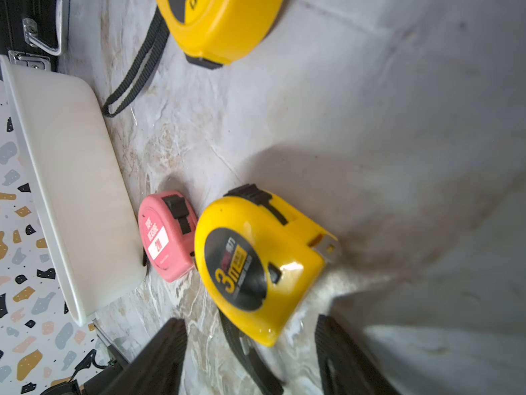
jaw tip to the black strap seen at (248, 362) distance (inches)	2
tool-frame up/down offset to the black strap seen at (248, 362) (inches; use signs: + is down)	2
